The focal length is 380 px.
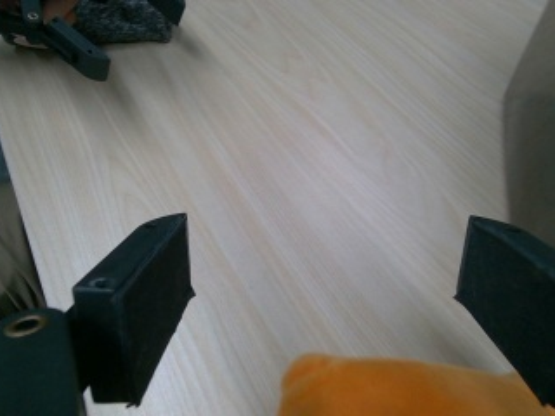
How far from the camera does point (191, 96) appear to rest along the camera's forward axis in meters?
0.33

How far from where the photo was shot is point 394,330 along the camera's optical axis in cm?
21.5

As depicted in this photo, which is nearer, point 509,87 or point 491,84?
point 509,87

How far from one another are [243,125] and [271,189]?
0.224ft

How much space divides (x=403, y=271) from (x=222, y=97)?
20.5cm

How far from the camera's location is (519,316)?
0.07 meters

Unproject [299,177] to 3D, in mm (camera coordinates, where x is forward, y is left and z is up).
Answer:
(276, -16, 22)

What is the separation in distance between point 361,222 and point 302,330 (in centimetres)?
8.3

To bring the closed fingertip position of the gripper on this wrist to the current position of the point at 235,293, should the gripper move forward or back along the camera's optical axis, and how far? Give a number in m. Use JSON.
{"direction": "forward", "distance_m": 0.117}

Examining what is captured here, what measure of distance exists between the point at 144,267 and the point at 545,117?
24.3cm

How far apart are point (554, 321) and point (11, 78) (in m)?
0.42

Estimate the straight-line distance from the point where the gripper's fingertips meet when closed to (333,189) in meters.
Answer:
0.16

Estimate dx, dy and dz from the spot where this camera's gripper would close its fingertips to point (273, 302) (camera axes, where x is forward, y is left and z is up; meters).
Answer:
(0.114, 0.014, -0.050)

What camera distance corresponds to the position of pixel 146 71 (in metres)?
0.35

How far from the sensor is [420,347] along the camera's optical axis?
0.685ft

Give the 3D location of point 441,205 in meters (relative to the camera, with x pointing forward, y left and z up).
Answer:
(0.259, -0.114, 0.002)

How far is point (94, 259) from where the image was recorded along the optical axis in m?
0.24

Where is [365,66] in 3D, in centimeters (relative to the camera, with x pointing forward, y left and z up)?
(34.3, -8.0, 13.0)

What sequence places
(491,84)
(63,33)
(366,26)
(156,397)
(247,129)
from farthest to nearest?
(366,26), (491,84), (247,129), (63,33), (156,397)

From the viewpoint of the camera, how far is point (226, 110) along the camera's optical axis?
317 mm

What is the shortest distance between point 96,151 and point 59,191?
41mm

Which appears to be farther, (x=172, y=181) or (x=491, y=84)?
(x=491, y=84)

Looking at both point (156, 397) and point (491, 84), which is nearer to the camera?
point (156, 397)

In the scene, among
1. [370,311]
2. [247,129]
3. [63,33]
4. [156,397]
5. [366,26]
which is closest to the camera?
[156,397]

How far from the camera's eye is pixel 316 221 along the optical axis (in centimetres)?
25.6

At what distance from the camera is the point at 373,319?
0.716 ft

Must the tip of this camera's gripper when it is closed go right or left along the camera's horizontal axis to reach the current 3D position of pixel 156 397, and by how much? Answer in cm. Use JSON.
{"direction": "left", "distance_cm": 7.5}
